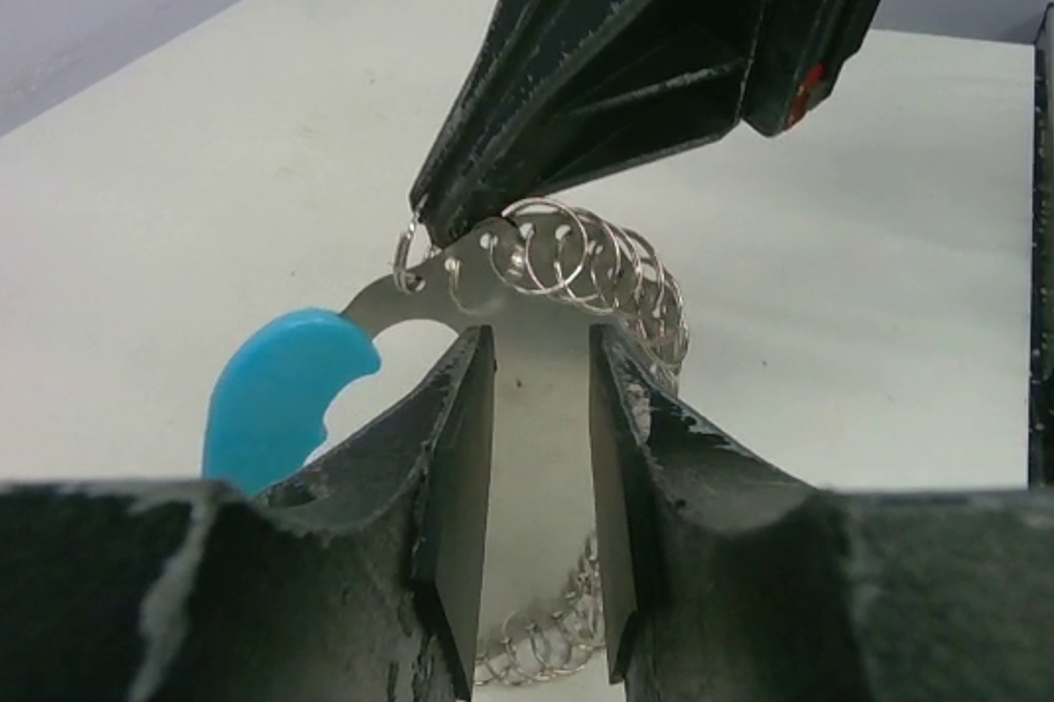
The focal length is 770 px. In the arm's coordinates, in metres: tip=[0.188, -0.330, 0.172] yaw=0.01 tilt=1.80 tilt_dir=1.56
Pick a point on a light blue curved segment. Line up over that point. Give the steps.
Light blue curved segment: pixel (274, 391)
Going straight down, the gripper lands at: (601, 695)
Gap right in the picture ≈ -0.060 m
Gap up in the picture ≈ 0.006 m
Picture right, in the arm's axes = (cos(yaw), sin(yaw)) = (cos(0.01), sin(0.01)) = (1.000, 0.010)
Picture up, in the arm's axes = (-sin(yaw), cos(yaw)) = (-0.010, 1.000)
Move = gap right × picture right + gap up × picture up = -0.060 × (1.000, 0.010) + 0.006 × (-0.010, 1.000) = (-0.060, 0.005) m
New position = tip + move = (0.188, -0.330) + (-0.060, 0.005) = (0.128, -0.325) m
Length of the move = √((-0.060)² + 0.005²) = 0.060 m
Lined up before moving (within 0.02 m)? 0.060 ≥ 0.02, so no
